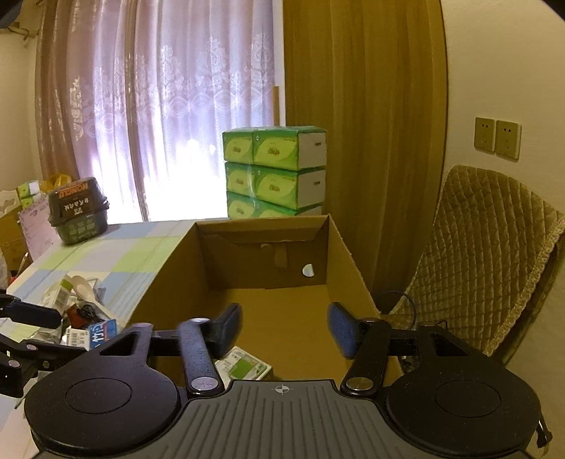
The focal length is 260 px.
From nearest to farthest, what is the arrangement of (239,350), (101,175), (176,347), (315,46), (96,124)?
(176,347) → (239,350) → (315,46) → (96,124) → (101,175)

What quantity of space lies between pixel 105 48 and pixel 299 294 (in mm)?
1801

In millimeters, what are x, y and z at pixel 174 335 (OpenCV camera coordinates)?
(-37, 32, 85)

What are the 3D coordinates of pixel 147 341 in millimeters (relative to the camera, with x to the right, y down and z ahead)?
(-42, 31, 74)

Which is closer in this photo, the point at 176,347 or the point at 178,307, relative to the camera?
the point at 176,347

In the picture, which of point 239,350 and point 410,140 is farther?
point 410,140

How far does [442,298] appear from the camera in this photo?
616 mm

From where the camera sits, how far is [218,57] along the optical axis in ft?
3.867

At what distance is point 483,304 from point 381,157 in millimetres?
476

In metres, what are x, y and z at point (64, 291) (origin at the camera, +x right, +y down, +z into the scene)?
(-0.355, 0.075, 0.327)

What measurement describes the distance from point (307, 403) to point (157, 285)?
0.826 ft

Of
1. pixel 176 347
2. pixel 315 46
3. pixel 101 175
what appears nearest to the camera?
pixel 176 347

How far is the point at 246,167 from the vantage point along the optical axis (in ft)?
1.977

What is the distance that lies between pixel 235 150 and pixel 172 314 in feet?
1.466

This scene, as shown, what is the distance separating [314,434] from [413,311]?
0.827 m

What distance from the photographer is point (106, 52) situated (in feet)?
3.411

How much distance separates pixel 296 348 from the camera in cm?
33.2

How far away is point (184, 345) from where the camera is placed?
0.253 ft

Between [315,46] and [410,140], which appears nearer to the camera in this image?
[315,46]

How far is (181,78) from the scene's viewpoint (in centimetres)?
122.2

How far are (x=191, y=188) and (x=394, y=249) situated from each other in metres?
1.180

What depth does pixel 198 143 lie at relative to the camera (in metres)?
1.398

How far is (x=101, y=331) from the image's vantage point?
1.016ft
